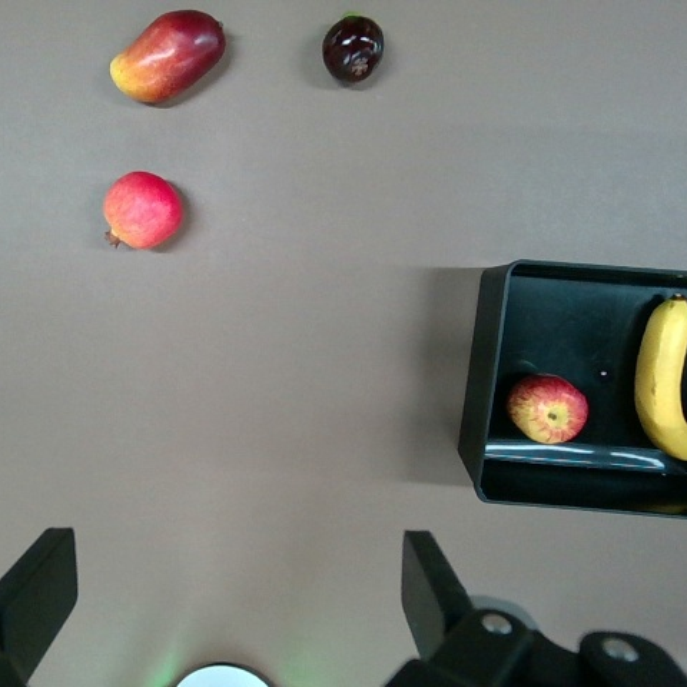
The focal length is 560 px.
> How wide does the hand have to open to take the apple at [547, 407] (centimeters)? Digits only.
7.9
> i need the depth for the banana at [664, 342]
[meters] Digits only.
0.581
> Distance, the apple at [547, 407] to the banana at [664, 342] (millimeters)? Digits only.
147
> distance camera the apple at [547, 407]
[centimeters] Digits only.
57.2
